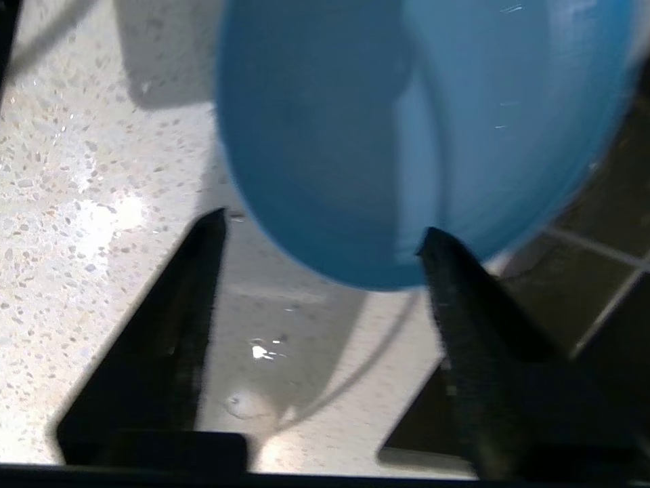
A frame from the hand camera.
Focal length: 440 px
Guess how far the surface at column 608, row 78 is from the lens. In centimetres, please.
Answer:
Maybe 23.5 centimetres.
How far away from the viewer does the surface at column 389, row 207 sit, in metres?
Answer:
Maybe 0.253 metres.
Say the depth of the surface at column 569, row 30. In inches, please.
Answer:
Roughly 9.3 inches from the viewpoint.
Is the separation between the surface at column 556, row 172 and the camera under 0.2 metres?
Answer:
no
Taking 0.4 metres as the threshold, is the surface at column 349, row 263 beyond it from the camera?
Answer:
no
